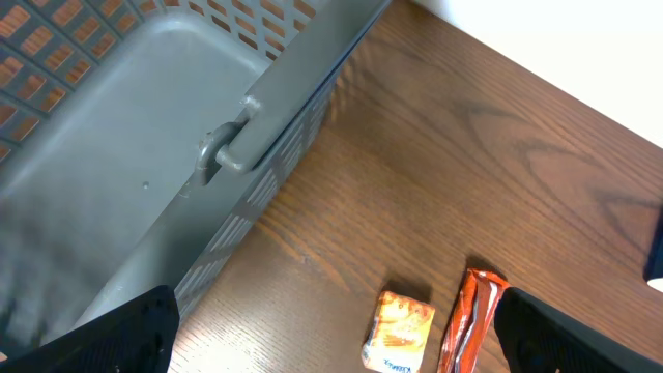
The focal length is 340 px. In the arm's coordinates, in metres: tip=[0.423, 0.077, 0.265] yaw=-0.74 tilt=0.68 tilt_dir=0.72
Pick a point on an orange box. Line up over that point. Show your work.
Orange box: at (395, 346)
Where the gripper would land: (310, 274)
Offset right in the picture ≈ 0.081 m
Offset up in the picture ≈ -0.065 m
Picture right, in the arm's axes = (cos(yaw), sin(yaw)) = (cos(-0.74), sin(-0.74)) = (0.738, -0.674)
Picture up, in the arm's axes = (-sin(yaw), cos(yaw)) = (0.674, 0.738)
Move = offset right × picture right + offset up × picture up = 0.081 × (0.738, -0.674) + (-0.065) × (0.674, 0.738) = (0.016, -0.103) m
New position = tip + move = (0.423, 0.077) + (0.016, -0.103) = (0.439, -0.026) m
Distance to move = √(0.016² + (-0.103)²) = 0.104 m
Lined up to begin with (within 0.02 m)? 0.104 ≥ 0.02, so no
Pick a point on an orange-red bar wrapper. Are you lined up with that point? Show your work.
Orange-red bar wrapper: at (484, 286)
Where the gripper would land: (310, 274)
Offset right in the picture ≈ 0.180 m
Offset up in the picture ≈ -0.010 m
Picture right, in the arm's axes = (cos(yaw), sin(yaw)) = (cos(-0.74), sin(-0.74)) = (0.738, -0.674)
Picture up, in the arm's axes = (-sin(yaw), cos(yaw)) = (0.674, 0.738)
Move = offset right × picture right + offset up × picture up = 0.180 × (0.738, -0.674) + (-0.010) × (0.674, 0.738) = (0.126, -0.129) m
New position = tip + move = (0.423, 0.077) + (0.126, -0.129) = (0.549, -0.052) m
Distance to move = √(0.126² + (-0.129)²) = 0.180 m
Lined up (within 0.02 m)? 0.180 ≥ 0.02, so no
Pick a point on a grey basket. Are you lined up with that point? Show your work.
Grey basket: at (160, 124)
Where the gripper would land: (310, 274)
Offset right in the picture ≈ -0.175 m
Offset up in the picture ≈ 0.162 m
Picture right, in the arm's axes = (cos(yaw), sin(yaw)) = (cos(-0.74), sin(-0.74)) = (0.738, -0.674)
Picture up, in the arm's axes = (-sin(yaw), cos(yaw)) = (0.674, 0.738)
Move = offset right × picture right + offset up × picture up = -0.175 × (0.738, -0.674) + 0.162 × (0.674, 0.738) = (-0.020, 0.238) m
New position = tip + move = (0.423, 0.077) + (-0.020, 0.238) = (0.403, 0.315) m
Distance to move = √((-0.020)² + 0.238²) = 0.239 m
Lined up (within 0.02 m)? 0.239 ≥ 0.02, so no
